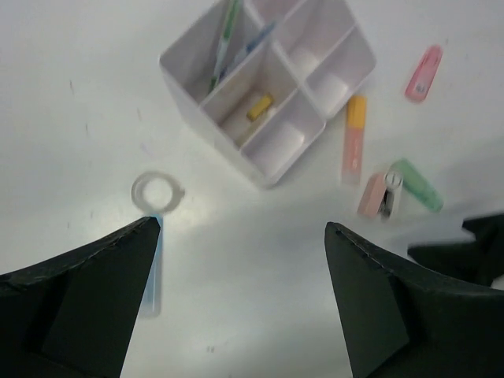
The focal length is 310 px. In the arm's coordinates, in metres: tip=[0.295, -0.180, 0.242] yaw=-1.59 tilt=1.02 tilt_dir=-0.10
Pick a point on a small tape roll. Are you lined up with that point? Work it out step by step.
Small tape roll: pixel (146, 177)
Spot straight below the gripper: (222, 229)
Gap right in the image ≈ -0.092 m
Gap up in the image ≈ 0.061 m
Image right, in the arm's axes = (cos(yaw), sin(yaw)) = (cos(-1.59), sin(-1.59)) = (-0.019, -1.000)
Image up, in the arm's axes = (-sin(yaw), cos(yaw)) = (1.000, -0.019)
Move = gap right × image right + gap up × image up = -0.092 × (-0.019, -1.000) + 0.061 × (1.000, -0.019) = (0.063, 0.091) m
Goal = tip + move = (0.295, -0.180) + (0.063, 0.091) = (0.358, -0.089) m
Distance to move = √(0.063² + 0.091²) = 0.111 m
Lined up (within 0.02 m)? 0.111 ≥ 0.02, so no
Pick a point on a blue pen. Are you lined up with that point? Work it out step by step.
Blue pen: pixel (244, 53)
Spot straight below the gripper: (222, 229)
Gap right in the image ≈ 0.015 m
Gap up in the image ≈ 0.170 m
Image right, in the arm's axes = (cos(yaw), sin(yaw)) = (cos(-1.59), sin(-1.59)) = (-0.019, -1.000)
Image up, in the arm's axes = (-sin(yaw), cos(yaw)) = (1.000, -0.019)
Move = gap right × image right + gap up × image up = 0.015 × (-0.019, -1.000) + 0.170 × (1.000, -0.019) = (0.170, -0.018) m
Goal = tip + move = (0.295, -0.180) + (0.170, -0.018) = (0.465, -0.198) m
Distance to move = √(0.170² + (-0.018)²) = 0.171 m
Lined up (within 0.02 m)? 0.171 ≥ 0.02, so no
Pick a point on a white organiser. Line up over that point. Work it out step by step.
White organiser: pixel (302, 83)
Spot straight below the gripper: (222, 229)
Gap right in the image ≈ 0.072 m
Gap up in the image ≈ 0.144 m
Image right, in the arm's axes = (cos(yaw), sin(yaw)) = (cos(-1.59), sin(-1.59)) = (-0.019, -1.000)
Image up, in the arm's axes = (-sin(yaw), cos(yaw)) = (1.000, -0.019)
Move = gap right × image right + gap up × image up = 0.072 × (-0.019, -1.000) + 0.144 × (1.000, -0.019) = (0.143, -0.075) m
Goal = tip + move = (0.295, -0.180) + (0.143, -0.075) = (0.438, -0.255) m
Distance to move = √(0.143² + (-0.075)²) = 0.161 m
Lined up before the move (within 0.02 m)? 0.161 ≥ 0.02, so no
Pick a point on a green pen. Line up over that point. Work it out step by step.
Green pen: pixel (230, 21)
Spot straight below the gripper: (222, 229)
Gap right in the image ≈ -0.001 m
Gap up in the image ≈ 0.189 m
Image right, in the arm's axes = (cos(yaw), sin(yaw)) = (cos(-1.59), sin(-1.59)) = (-0.019, -1.000)
Image up, in the arm's axes = (-sin(yaw), cos(yaw)) = (1.000, -0.019)
Move = gap right × image right + gap up × image up = -0.001 × (-0.019, -1.000) + 0.189 × (1.000, -0.019) = (0.189, -0.003) m
Goal = tip + move = (0.295, -0.180) + (0.189, -0.003) = (0.484, -0.183) m
Distance to move = √(0.189² + (-0.003)²) = 0.189 m
Lined up before the move (within 0.02 m)? 0.189 ≥ 0.02, so no
